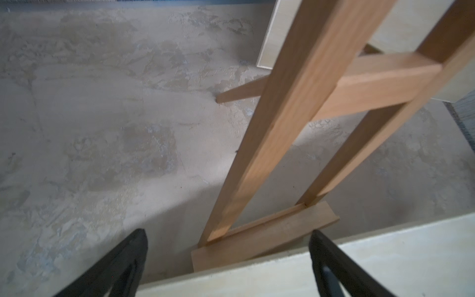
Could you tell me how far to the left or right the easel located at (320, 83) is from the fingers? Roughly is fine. Right 3 cm
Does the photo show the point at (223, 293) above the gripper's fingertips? No
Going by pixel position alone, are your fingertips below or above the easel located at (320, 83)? Below
